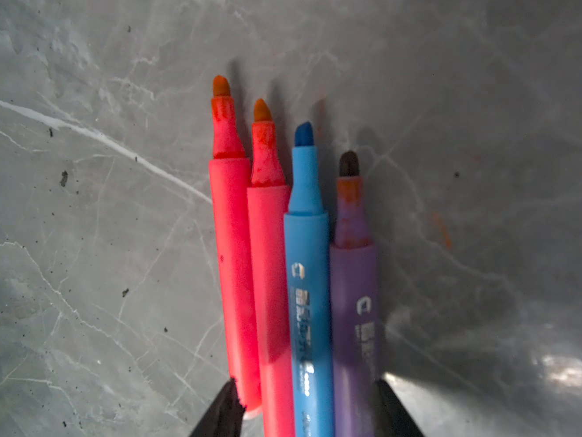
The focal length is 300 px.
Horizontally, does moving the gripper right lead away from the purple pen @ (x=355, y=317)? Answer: no
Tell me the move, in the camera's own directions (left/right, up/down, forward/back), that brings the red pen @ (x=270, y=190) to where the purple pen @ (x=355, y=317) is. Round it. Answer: right: 3 cm / down: 4 cm / back: 1 cm
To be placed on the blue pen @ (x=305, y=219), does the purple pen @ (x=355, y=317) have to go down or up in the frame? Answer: up
